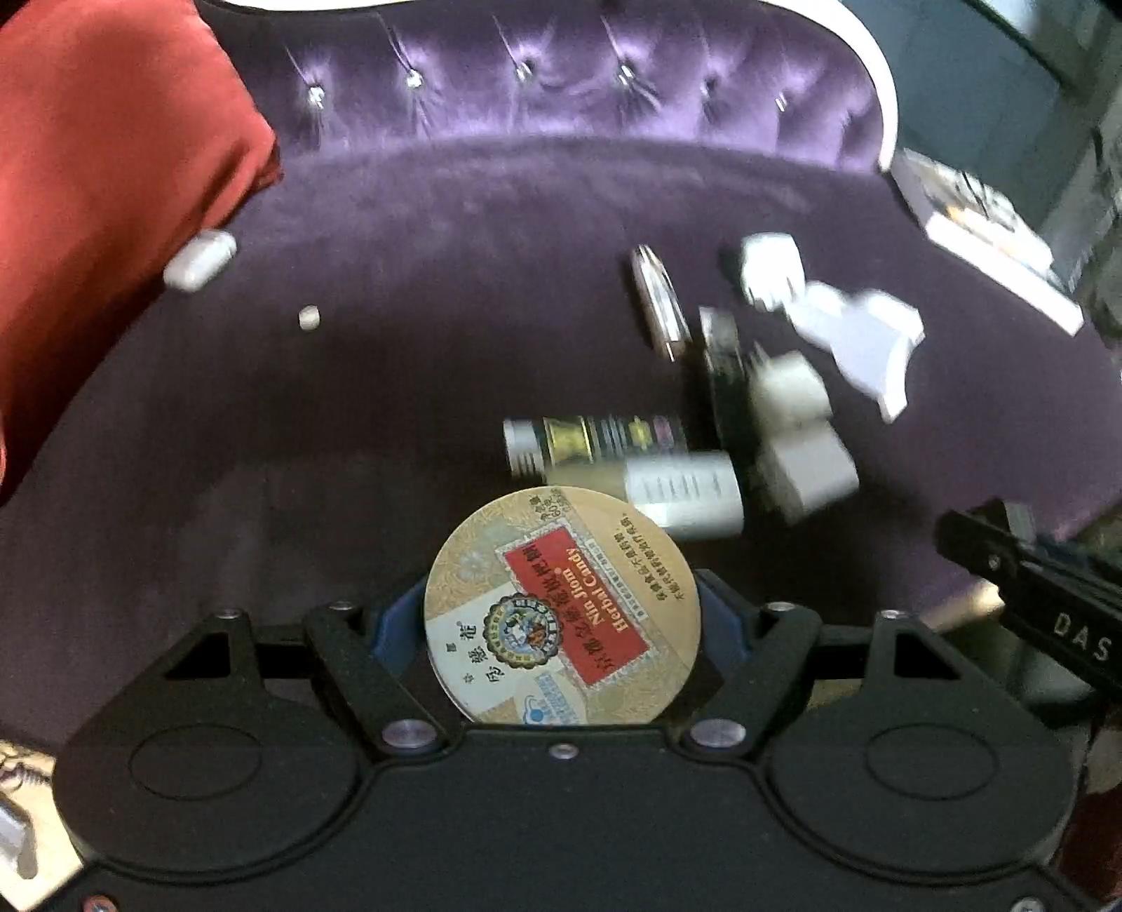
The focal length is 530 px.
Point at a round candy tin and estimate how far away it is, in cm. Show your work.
Location: (562, 604)
Edge pixels: (425, 606), (698, 606)
Apparent size = 698 - 425 = 273 px
Real size ≈ 6.7 cm
Depth = focal length · real size / apparent size = 530 · 6.7 / 273 = 13.0 cm
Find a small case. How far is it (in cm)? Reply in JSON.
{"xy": [200, 259], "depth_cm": 26.1}
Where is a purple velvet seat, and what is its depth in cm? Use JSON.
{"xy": [490, 231], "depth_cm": 31.3}
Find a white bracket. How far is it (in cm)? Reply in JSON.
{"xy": [862, 344], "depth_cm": 26.4}
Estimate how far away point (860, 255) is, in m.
0.364
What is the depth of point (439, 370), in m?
0.248
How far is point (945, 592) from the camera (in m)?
0.223
